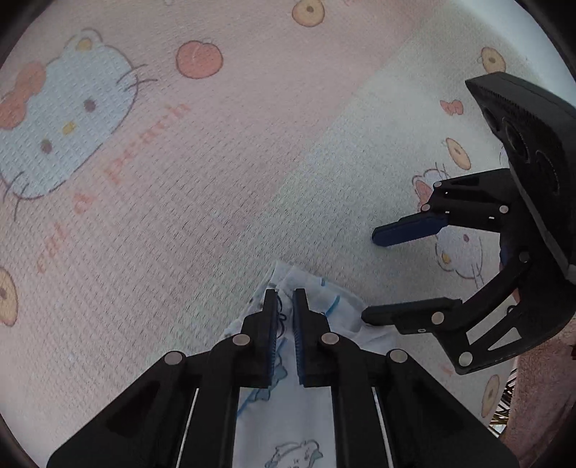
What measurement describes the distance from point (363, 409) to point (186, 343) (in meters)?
0.130

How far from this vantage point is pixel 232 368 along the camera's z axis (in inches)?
2.56

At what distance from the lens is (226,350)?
7.1 cm

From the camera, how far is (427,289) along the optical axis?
0.177m

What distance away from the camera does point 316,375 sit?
0.066 metres

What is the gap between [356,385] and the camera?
56 mm

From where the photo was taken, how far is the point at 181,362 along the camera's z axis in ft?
0.213

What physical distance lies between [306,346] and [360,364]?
0.92 inches

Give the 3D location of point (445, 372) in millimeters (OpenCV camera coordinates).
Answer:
(168, 138, 156)

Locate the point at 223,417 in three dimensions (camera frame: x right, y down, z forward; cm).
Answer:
(-1.7, 5.0, 4.6)

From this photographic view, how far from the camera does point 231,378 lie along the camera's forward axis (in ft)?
0.199

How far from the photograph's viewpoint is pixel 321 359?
0.237 ft

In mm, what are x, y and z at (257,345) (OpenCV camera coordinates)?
(-11, 42, 81)

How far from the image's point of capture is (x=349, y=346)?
0.072m
